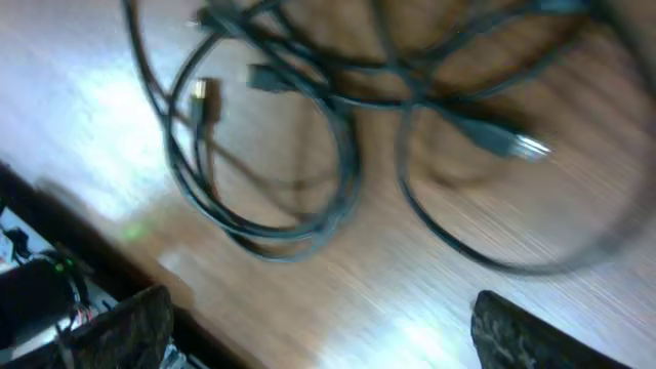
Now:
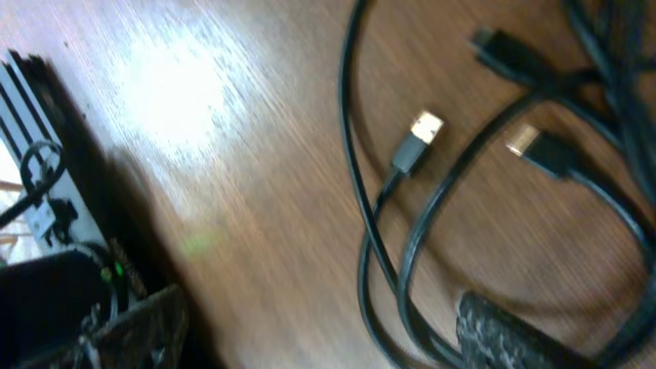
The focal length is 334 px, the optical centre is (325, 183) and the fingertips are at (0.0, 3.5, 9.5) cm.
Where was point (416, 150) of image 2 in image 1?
[198, 104]
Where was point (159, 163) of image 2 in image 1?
[71, 179]
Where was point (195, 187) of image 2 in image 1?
[107, 190]
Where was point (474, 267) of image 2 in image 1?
[267, 169]
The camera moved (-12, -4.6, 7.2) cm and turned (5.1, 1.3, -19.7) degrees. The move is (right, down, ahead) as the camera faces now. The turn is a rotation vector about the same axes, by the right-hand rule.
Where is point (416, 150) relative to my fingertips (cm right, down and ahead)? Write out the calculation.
Match in image 1: (198, 104)
Lens distortion: small
Without the rotation = (198, 104) rotated by (-5.1, -1.3, 19.7) degrees = (221, 95)
Parallax in x = 221 - 416 = -195 px
Pixels from centre = 221 - 325 = -104 px
Depth = (focal length · move right - pixels from centre · move ahead) / parallax = (334 · (-12) - (-104) · 7.2) / (-195) = (-4008 - (-748.8)) / (-195) = -3259.2 / (-195) = 16.7 cm
Right of the camera = (x - centre x) · depth / focal length = (416 - 325) · 16.7 / 334 = 4.5 cm
Down from the camera = (y - centre y) · depth / focal length = (150 - 183) · 16.7 / 334 = -1.7 cm
From the fingertips = (right, down, depth) - fingertips = (4.5, -1.7, 16.7) - (0.0, 3.5, 9.5) = (4.5, -5.2, 7.2) cm
Between the fingers? no
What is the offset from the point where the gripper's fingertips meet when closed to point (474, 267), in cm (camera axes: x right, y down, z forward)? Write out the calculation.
Match in image 1: (267, 169)
Lens distortion: small
Without the rotation = (267, 169) rotated by (-5.1, -1.3, 19.7) degrees = (263, 178)
Parallax in x = 263 - 474 = -211 px
Pixels from centre = 263 - 325 = -62 px
Depth = (focal length · move right - pixels from centre · move ahead) / parallax = (334 · (-12) - (-62) · 7.2) / (-211) = (-4008 - (-446.4)) / (-211) = -3561.6 / (-211) = 16.9 cm
Right of the camera = (x - centre x) · depth / focal length = (474 - 325) · 16.9 / 334 = 7.5 cm
Down from the camera = (y - centre y) · depth / focal length = (267 - 183) · 16.9 / 334 = 4.3 cm
From the fingertips = (right, down, depth) - fingertips = (7.5, 4.3, 16.9) - (0.0, 3.5, 9.5) = (7.5, 0.8, 7.4) cm
Between the fingers? no
